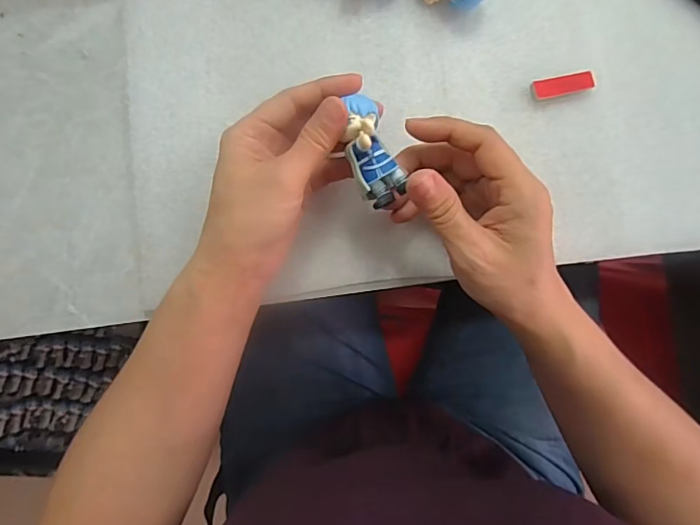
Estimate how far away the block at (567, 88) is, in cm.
31.0
